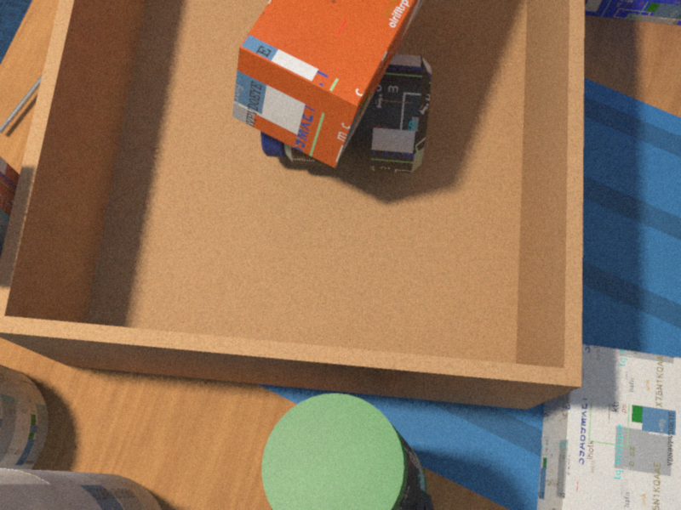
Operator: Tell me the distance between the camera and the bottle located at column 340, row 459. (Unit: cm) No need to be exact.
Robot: 33 cm
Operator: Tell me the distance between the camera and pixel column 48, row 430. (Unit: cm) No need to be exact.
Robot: 50 cm
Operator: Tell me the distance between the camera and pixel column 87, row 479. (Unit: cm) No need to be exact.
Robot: 40 cm
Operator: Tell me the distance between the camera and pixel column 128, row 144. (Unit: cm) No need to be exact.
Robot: 55 cm
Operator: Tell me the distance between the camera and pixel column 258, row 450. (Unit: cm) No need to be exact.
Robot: 49 cm
